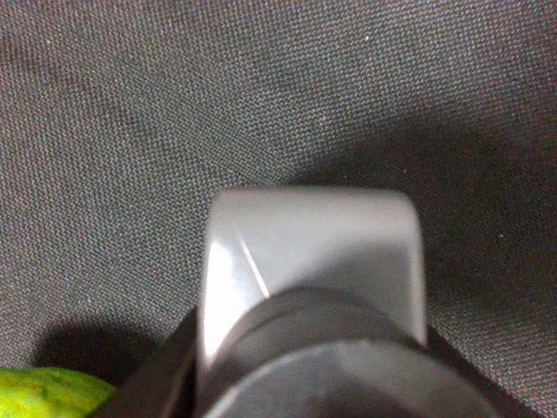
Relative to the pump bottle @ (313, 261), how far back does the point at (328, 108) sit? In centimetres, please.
10.7
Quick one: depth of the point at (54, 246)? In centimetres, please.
20.0
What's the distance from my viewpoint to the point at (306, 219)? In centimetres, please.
9.1
